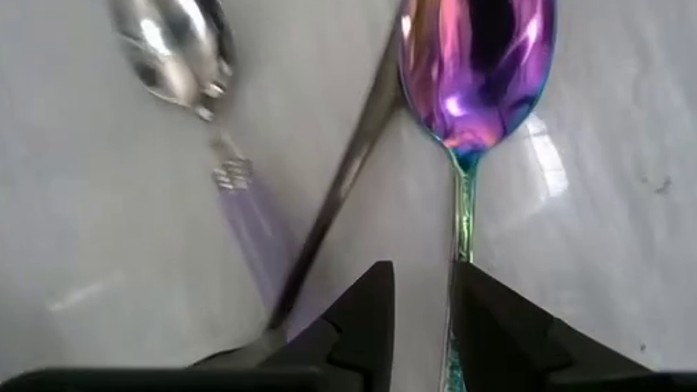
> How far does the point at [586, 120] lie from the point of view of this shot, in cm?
about 13 centimeters
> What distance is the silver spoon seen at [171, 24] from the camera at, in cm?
about 13 centimeters
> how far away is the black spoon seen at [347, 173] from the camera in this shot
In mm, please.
about 132 millimeters
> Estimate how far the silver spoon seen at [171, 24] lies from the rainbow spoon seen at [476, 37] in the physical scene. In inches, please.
about 3 inches
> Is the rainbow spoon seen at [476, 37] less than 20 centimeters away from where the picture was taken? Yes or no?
yes
